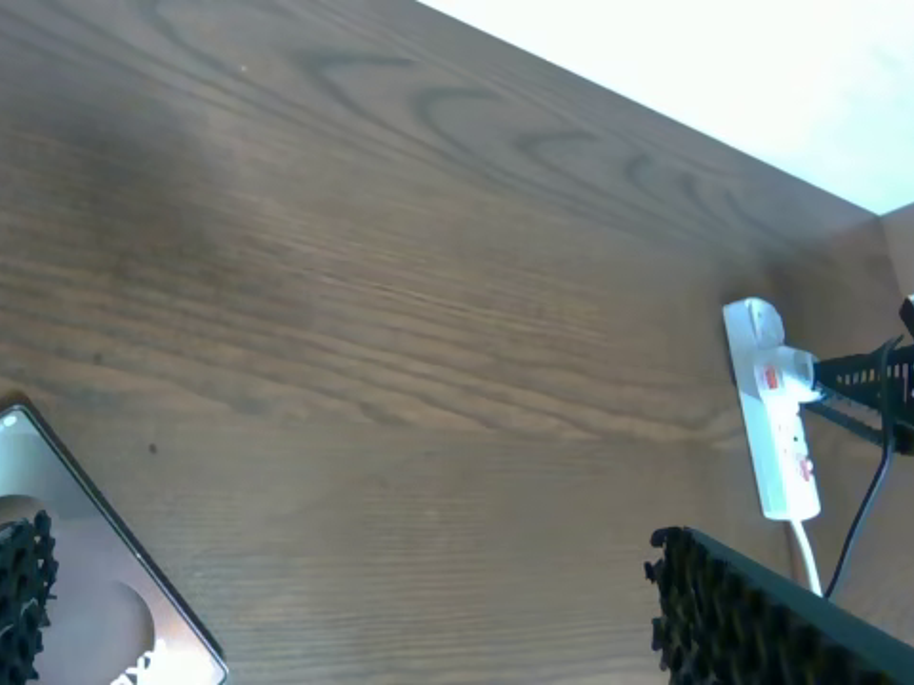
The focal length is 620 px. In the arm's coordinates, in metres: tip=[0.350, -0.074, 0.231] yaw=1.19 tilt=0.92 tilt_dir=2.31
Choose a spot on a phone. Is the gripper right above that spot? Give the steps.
Phone: pixel (124, 630)
Where the gripper would land: (115, 560)
Error right in the picture ≈ 0.009 m
Error up in the picture ≈ -0.031 m
Picture right, in the arm's axes = (cos(yaw), sin(yaw)) = (cos(1.19), sin(1.19)) = (0.372, 0.928)
Picture up, in the arm's axes = (-sin(yaw), cos(yaw)) = (-0.928, 0.372)
Move = error right × picture right + error up × picture up = 0.009 × (0.372, 0.928) + (-0.031) × (-0.928, 0.372) = (0.032, -0.003) m
Target = tip + move = (0.350, -0.074) + (0.032, -0.003) = (0.382, -0.077) m
Length of the move = √(0.032² + (-0.003)²) = 0.032 m
Lined up (within 0.02 m)? 0.032 ≥ 0.02, so no
